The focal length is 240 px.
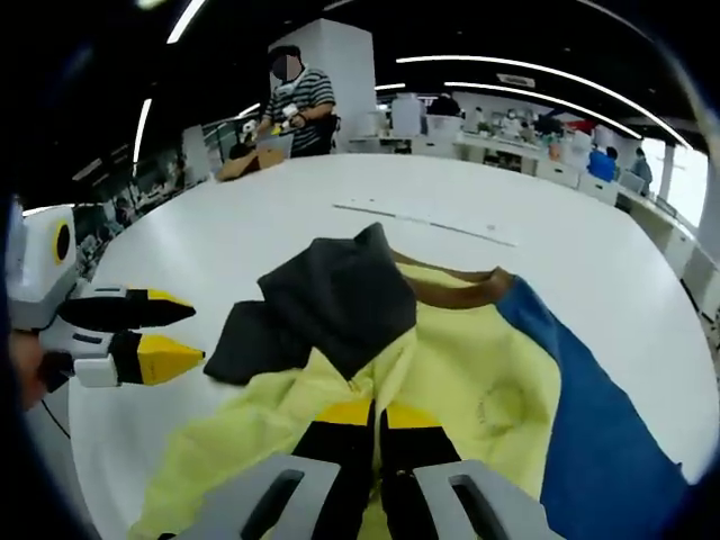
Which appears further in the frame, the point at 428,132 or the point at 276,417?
the point at 428,132

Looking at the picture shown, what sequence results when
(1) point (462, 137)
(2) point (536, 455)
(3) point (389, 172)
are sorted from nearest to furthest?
(2) point (536, 455) < (3) point (389, 172) < (1) point (462, 137)

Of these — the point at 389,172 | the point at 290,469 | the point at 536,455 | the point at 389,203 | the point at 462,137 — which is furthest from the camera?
the point at 462,137

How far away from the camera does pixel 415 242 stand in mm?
273

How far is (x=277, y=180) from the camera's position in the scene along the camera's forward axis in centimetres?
67.7

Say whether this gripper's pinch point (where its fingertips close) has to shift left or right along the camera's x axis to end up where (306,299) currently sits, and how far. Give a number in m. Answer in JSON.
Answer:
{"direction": "left", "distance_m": 0.053}

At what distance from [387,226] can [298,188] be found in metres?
0.345

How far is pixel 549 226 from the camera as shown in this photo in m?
0.304

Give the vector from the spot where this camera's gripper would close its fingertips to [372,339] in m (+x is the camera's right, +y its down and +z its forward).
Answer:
(-0.011, -0.028, 0.002)

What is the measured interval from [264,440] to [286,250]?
0.230m

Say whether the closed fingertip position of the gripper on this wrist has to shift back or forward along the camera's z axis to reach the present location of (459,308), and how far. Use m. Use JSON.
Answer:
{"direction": "forward", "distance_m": 0.048}

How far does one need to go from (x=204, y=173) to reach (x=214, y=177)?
4113mm

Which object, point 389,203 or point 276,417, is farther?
point 389,203

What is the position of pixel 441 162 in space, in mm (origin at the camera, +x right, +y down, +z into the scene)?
(234, -432, 702)

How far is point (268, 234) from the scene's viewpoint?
0.327 metres

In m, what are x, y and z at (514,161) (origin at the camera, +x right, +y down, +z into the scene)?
(2.730, -2.473, 3.501)

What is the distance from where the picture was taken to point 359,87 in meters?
2.218

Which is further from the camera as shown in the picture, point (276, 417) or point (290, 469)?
point (276, 417)

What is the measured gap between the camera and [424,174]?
548 millimetres

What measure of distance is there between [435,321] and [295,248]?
20.4cm

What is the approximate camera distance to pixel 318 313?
5.57 inches

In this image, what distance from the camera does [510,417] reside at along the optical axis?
0.102 metres

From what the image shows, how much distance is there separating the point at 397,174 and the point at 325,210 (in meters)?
0.274

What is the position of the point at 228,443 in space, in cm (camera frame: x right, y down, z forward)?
(-7.8, 8.4, 9.3)

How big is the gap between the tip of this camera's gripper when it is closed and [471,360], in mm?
50

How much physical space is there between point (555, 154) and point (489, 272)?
2.197m

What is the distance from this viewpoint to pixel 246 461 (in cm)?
8.9
